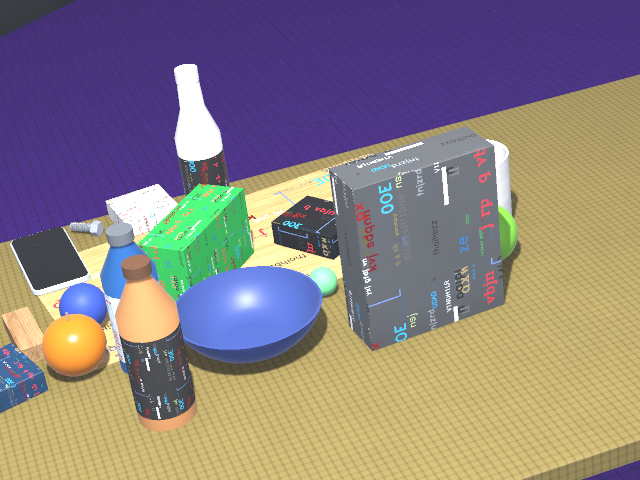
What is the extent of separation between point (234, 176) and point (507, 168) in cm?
208.0

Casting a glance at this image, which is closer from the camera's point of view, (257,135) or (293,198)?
(293,198)

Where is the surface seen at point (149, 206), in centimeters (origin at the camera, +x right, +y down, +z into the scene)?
(-23.2, -4.6, 188.8)

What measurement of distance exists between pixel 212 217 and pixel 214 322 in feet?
0.44

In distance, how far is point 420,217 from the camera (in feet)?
4.99

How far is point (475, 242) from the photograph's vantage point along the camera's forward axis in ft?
5.14

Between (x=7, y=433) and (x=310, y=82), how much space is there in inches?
111.72

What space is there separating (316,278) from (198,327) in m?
0.15

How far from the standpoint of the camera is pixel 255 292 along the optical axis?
65.62 inches

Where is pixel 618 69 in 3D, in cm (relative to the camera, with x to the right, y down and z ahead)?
(87.5, -50.0, 406.3)

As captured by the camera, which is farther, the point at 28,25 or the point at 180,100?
the point at 28,25

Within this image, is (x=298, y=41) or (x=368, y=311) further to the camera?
(x=298, y=41)

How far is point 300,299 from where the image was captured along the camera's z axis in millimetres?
1637

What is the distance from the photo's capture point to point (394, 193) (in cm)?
149.3

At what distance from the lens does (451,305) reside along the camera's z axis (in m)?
1.59

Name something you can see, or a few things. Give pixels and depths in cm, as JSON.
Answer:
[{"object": "bolt", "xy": [90, 228], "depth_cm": 188.4}]

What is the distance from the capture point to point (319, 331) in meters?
1.62

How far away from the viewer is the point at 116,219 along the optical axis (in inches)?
74.60
